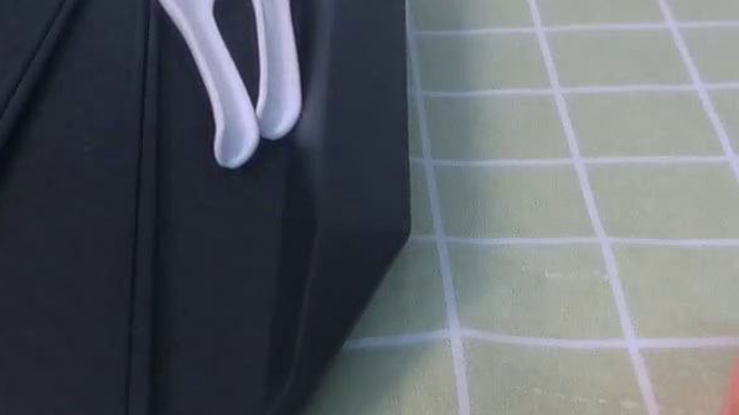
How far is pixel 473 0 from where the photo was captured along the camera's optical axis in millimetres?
469

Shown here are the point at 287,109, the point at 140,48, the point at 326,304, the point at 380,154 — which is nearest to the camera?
the point at 326,304

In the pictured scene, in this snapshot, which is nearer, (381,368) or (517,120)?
(381,368)

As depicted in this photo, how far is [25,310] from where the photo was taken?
320 millimetres

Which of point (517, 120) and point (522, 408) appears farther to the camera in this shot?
point (517, 120)

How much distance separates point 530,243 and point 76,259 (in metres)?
0.140

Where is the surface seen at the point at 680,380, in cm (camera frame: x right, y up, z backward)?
(8.2, -4.7, -31.1)

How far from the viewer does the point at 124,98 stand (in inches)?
15.84

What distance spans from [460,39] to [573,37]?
0.043m

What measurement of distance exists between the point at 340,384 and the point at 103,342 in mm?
68

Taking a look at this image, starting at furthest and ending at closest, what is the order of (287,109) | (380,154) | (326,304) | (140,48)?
(140,48)
(287,109)
(380,154)
(326,304)

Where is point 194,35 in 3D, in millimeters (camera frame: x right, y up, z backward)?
(-60, 60, -386)

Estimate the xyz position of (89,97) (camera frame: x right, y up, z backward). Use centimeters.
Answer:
(-10.2, 4.1, -40.4)

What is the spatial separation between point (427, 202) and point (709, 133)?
0.104 meters

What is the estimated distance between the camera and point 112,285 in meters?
0.328

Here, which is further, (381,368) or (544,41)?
(544,41)

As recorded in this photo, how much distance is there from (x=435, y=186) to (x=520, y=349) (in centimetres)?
7.6

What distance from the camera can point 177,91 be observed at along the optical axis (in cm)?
40.7

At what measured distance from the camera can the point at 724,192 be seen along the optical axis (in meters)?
0.376

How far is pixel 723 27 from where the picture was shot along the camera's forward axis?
452 millimetres

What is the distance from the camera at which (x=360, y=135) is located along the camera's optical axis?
0.336 metres

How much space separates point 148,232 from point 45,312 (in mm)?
43

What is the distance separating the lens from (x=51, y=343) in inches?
12.21
